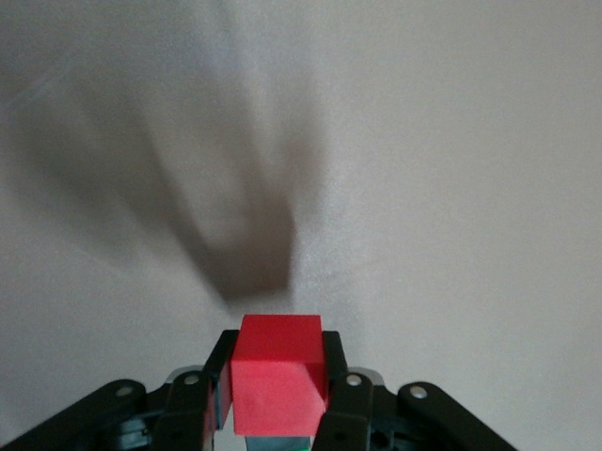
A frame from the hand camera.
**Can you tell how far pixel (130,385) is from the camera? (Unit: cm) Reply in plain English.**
Along the camera's viewing axis, pixel (130,385) is 11.1 centimeters out.

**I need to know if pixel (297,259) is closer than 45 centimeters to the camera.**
yes

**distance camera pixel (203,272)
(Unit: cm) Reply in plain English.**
From where the picture was taken, pixel (203,272) is about 19.1 centimeters away.

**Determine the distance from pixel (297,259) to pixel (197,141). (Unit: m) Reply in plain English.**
As the crow flies, pixel (297,259) to pixel (197,141) is 0.078 meters.

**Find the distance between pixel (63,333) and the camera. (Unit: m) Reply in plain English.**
From the viewpoint of this photo, pixel (63,333) is 0.193 meters away.

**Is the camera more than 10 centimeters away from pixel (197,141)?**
yes

